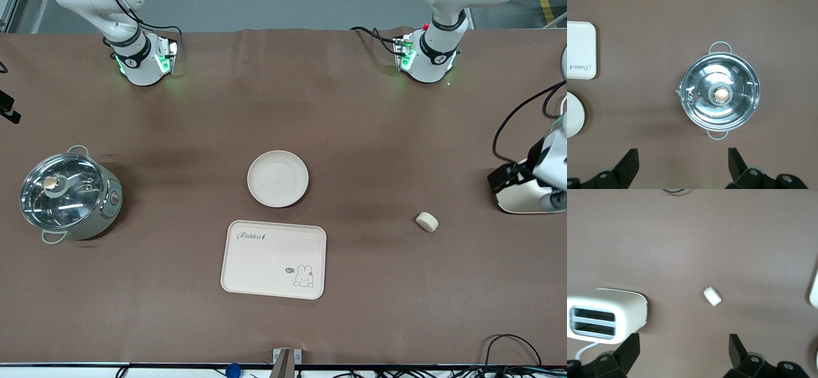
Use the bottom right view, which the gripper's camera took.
| the toaster near (602,317) ahead of fingertips along the approach axis (centimeters) | 27.9 |
| lateral correction for the bun near (712,296) (centimeters; use signs: + is right) | 7.5 |
| TCP approach offset of the bun near (712,296) (centimeters) | 36.0 |
